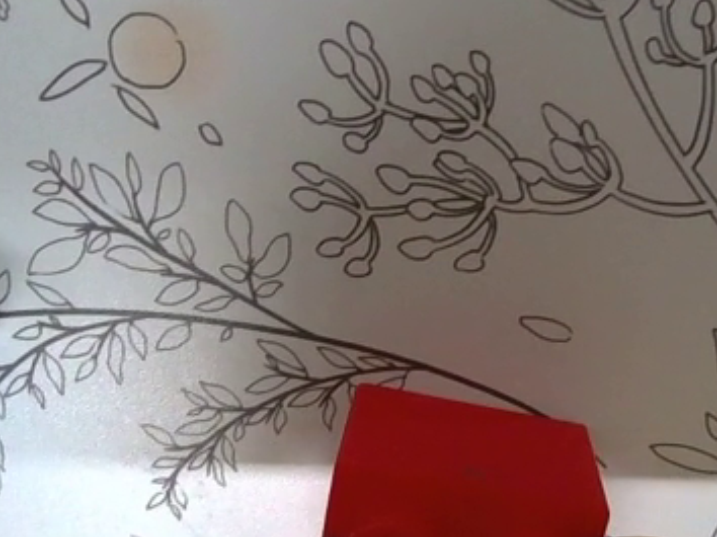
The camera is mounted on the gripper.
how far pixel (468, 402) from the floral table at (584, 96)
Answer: I get 1.7 in.
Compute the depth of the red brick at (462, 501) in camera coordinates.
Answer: 3.5 in or so.
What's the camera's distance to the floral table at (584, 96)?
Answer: Its depth is about 3.5 in.
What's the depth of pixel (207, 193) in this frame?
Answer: The depth is 3.9 in.
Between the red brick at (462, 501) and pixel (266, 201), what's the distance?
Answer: The distance is about 1.7 in.
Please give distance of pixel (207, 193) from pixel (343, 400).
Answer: About 1.3 in, straight-line.
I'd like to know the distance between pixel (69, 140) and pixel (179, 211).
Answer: About 0.6 in, straight-line.
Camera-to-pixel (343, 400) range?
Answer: 4.2 in from the camera.
